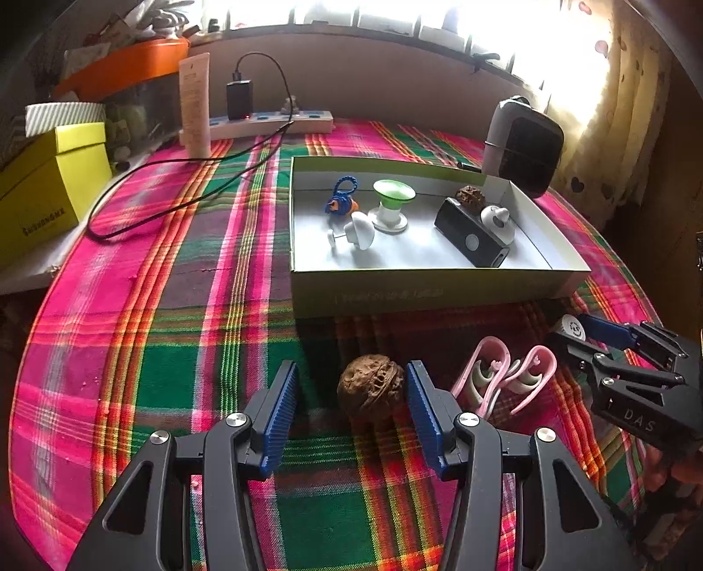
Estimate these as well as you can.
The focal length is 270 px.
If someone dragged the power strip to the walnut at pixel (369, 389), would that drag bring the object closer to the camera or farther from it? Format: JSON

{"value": "closer"}

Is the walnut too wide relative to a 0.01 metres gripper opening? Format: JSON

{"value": true}

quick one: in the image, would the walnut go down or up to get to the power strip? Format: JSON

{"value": "up"}

